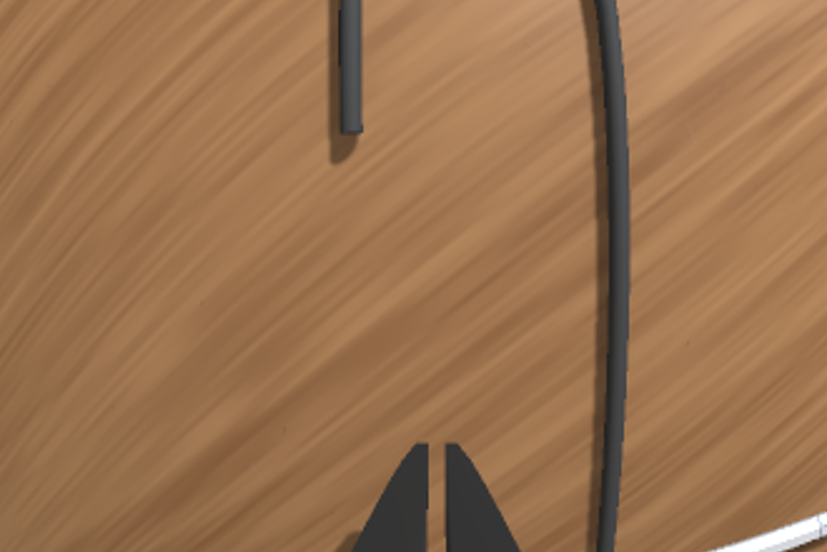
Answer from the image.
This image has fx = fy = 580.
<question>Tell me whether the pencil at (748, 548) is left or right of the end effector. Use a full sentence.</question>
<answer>For alignment with the pencil at (748, 548), the direction of travel is right.</answer>
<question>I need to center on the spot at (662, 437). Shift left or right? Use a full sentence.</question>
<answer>With the gripper as reference, the spot at (662, 437) sits to the right.</answer>
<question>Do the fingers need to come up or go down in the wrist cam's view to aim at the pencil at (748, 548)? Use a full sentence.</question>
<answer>To aim directly at the pencil at (748, 548), the end effector must shift, in its own camera frame, down.</answer>
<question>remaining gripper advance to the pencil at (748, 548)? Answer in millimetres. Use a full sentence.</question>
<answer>To be level with the pencil at (748, 548), the gripper must still advance 23 millimeters.</answer>
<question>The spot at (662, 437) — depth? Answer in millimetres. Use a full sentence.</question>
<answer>The spot at (662, 437) has a depth from the camera of 177 millimeters.</answer>
